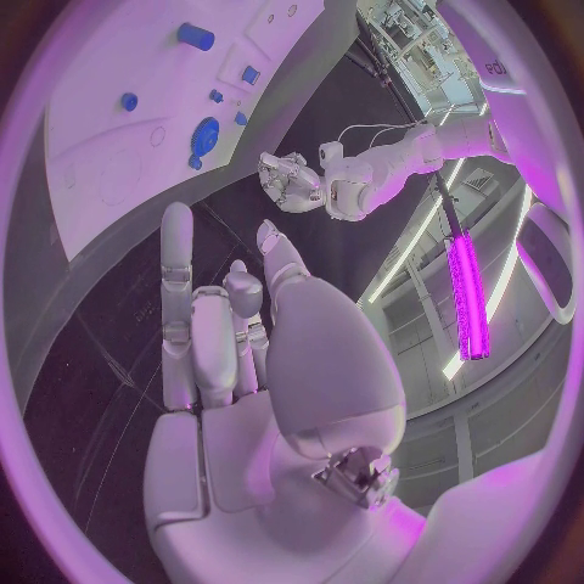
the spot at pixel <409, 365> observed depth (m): 2.2
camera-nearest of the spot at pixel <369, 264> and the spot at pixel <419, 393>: spot at pixel <369, 264>
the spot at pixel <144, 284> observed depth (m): 0.6
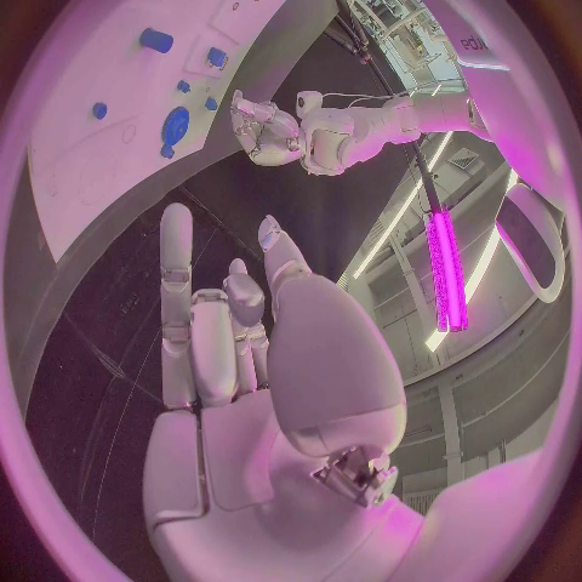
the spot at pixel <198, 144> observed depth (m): 0.3
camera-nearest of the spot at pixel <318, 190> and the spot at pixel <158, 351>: spot at pixel <158, 351>
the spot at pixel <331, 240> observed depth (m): 1.3
